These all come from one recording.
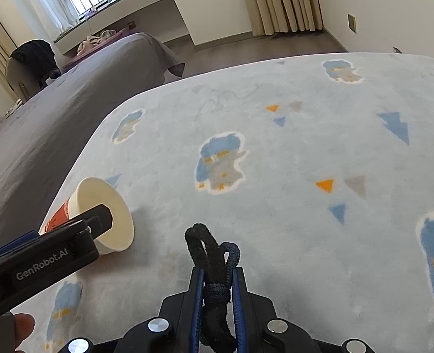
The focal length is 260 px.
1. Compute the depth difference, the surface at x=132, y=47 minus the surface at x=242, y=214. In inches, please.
31.9 in
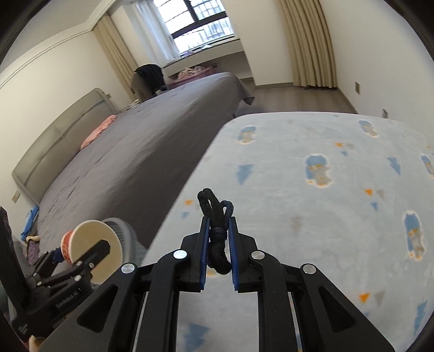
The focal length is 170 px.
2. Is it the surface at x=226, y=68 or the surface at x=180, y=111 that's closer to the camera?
the surface at x=180, y=111
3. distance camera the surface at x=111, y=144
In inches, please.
33.4 in
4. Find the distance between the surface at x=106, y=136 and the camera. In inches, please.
48.1 in
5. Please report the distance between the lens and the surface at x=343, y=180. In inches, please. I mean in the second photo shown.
9.2 in
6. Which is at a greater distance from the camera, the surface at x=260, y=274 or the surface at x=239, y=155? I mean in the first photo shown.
the surface at x=239, y=155
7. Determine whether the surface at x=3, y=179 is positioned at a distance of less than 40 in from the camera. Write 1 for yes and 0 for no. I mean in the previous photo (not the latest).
1
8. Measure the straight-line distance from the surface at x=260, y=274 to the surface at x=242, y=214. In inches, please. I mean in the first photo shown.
2.2 in
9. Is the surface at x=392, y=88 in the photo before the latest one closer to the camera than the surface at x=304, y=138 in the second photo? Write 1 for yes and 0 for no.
1
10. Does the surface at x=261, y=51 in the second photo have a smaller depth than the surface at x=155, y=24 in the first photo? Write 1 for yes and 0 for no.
1
